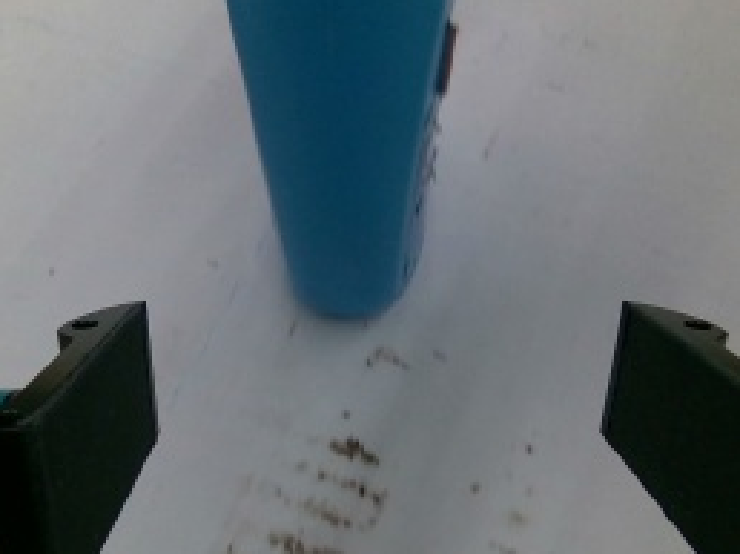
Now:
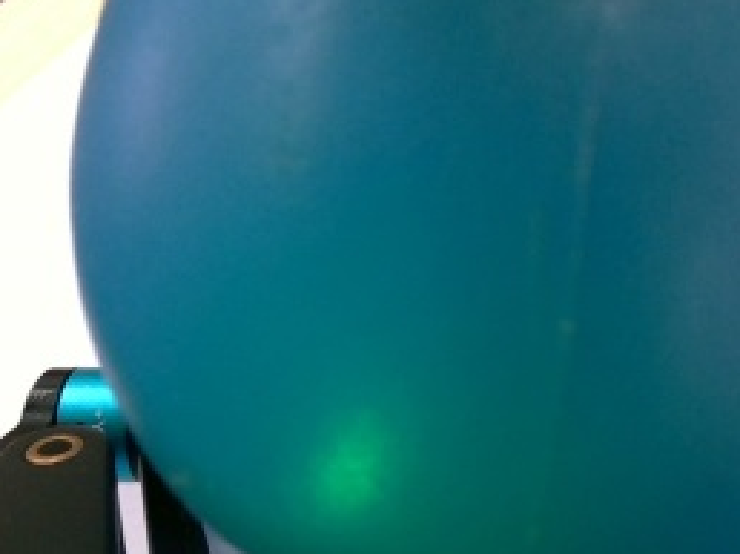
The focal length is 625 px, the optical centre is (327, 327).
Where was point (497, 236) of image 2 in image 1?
out of view
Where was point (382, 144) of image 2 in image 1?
out of view
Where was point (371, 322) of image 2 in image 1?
out of view
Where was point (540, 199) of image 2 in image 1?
out of view
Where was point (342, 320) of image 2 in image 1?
out of view
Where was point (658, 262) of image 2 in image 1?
out of view
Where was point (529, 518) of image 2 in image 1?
out of view
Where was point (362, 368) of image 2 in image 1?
out of view
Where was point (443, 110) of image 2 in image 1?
out of view
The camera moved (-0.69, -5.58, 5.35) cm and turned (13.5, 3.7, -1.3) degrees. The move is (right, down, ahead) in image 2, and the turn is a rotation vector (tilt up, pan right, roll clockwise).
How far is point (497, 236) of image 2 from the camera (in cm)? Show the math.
Same point in image 1: out of view, so can't triangulate
Depth ≈ 5.2 cm
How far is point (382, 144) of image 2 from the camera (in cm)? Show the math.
Same point in image 1: out of view, so can't triangulate
Depth ≈ 5.3 cm
